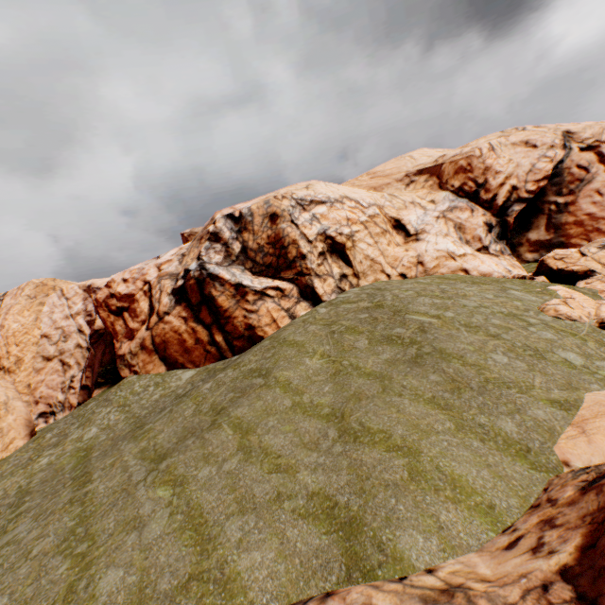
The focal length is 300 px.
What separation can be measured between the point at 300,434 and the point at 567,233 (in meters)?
37.5

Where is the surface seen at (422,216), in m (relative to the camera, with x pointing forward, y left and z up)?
(33.50, -13.24, 9.58)

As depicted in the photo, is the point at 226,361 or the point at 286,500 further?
the point at 226,361

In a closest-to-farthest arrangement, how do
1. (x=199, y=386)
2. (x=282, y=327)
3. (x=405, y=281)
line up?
1. (x=199, y=386)
2. (x=282, y=327)
3. (x=405, y=281)

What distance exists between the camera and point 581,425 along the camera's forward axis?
10.3 m

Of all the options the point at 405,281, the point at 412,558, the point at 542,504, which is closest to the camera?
the point at 412,558

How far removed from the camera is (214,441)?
13242mm

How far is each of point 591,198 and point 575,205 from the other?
1424 millimetres

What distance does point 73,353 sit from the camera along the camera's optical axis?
183ft

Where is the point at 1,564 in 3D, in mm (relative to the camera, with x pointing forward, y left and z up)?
(11203, 11151, -9715)

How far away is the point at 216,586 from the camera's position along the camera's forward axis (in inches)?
301

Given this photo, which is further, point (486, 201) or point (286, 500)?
point (486, 201)

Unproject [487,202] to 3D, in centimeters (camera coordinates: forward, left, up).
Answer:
(3359, -2052, 1108)

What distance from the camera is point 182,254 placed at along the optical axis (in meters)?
31.9

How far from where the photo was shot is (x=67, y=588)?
892 cm

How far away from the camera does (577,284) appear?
22594 mm

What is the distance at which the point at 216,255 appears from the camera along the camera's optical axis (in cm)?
2809

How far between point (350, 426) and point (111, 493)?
1058cm

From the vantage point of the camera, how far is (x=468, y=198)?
112 ft

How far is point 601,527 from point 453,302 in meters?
15.8

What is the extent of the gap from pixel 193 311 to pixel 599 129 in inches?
1831

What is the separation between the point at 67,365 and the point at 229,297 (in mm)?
48416

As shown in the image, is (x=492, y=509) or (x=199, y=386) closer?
(x=492, y=509)
